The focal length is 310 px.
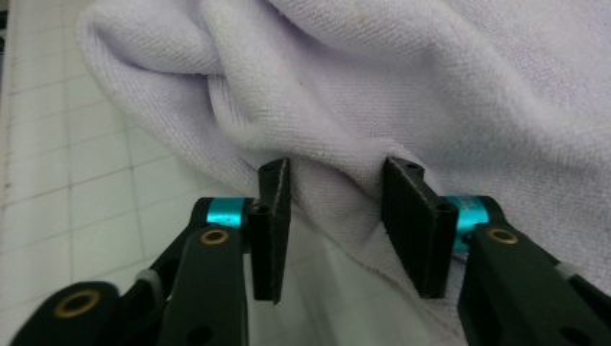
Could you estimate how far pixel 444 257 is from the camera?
0.232 feet

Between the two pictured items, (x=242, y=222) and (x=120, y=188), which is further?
(x=120, y=188)

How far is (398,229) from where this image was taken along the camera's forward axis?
3.39 inches

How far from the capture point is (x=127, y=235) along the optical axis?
11.2 centimetres

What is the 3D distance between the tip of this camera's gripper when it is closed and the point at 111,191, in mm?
84

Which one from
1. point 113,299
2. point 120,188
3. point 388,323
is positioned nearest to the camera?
point 113,299

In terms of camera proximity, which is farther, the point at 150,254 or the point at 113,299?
the point at 150,254

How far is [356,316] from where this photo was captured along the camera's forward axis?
0.100m

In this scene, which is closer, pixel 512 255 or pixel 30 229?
pixel 512 255

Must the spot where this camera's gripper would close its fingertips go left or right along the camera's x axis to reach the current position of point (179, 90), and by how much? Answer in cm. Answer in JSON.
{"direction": "left", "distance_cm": 4.9}

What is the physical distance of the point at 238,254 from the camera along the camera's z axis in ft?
0.202

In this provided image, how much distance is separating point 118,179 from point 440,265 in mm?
117

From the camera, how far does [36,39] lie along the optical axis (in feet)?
0.521

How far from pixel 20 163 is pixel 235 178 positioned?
0.315 ft

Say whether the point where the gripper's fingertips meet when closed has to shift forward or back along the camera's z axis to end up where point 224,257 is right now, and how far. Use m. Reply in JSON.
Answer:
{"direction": "back", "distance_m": 0.052}

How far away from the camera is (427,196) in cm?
7.4

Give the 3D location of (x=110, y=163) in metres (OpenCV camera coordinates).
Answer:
(-0.079, -0.004, 0.126)

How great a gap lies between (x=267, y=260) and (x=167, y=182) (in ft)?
0.228

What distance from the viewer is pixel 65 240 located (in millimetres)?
111

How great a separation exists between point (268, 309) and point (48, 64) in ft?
0.515

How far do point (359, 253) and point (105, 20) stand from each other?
10.6cm

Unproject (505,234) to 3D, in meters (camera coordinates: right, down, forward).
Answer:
(0.043, 0.013, 0.067)

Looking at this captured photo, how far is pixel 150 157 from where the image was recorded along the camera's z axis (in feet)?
0.418

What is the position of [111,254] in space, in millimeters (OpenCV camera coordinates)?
(-68, 29, 109)

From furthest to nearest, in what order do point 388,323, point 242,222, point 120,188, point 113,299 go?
point 120,188 → point 388,323 → point 242,222 → point 113,299

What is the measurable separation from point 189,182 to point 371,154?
71 millimetres

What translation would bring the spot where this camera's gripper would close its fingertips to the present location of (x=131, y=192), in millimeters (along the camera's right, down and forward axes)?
(-75, 1, 8)
